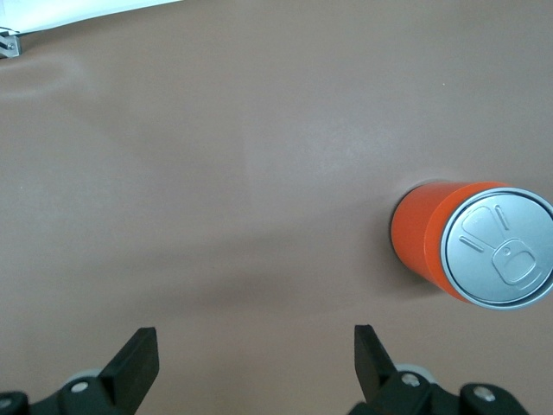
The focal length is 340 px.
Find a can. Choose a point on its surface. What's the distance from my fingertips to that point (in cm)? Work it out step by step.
Where the fingertips would meet: pixel (256, 330), depth ≈ 16.4 cm
Can: pixel (477, 238), depth ≈ 43.9 cm
Ahead = object depth - fingertip depth = 43.9 - 16.4 = 27.5 cm
Right of the fingertips ≈ 27.4 cm
Down from the fingertips ≈ -2.1 cm
Straight-line distance = sqrt(ahead^2 + right^2 + down^2) = sqrt(27.5^2 + 27.4^2 + (-2.1)^2) = 38.9 cm
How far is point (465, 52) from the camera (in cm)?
60.5
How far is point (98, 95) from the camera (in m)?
0.640
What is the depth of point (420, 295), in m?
0.648
